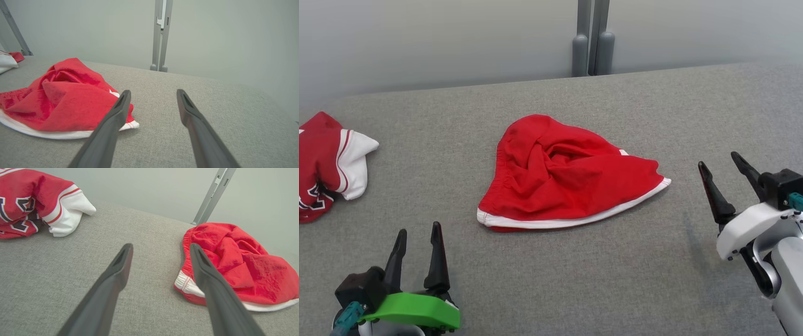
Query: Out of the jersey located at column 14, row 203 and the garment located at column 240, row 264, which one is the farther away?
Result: The garment is deeper.
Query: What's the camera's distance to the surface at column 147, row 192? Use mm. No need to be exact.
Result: That's 677 mm.
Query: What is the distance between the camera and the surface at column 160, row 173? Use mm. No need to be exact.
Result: That's 619 mm.
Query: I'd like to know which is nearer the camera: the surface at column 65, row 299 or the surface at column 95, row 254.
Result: Looks like the surface at column 65, row 299.
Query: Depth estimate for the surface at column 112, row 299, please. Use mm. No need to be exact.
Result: I'd say 75 mm.
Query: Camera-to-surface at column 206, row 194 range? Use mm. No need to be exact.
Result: Estimated at 680 mm.
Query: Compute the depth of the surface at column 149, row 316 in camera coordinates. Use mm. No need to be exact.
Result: The camera is 189 mm from the surface at column 149, row 316.
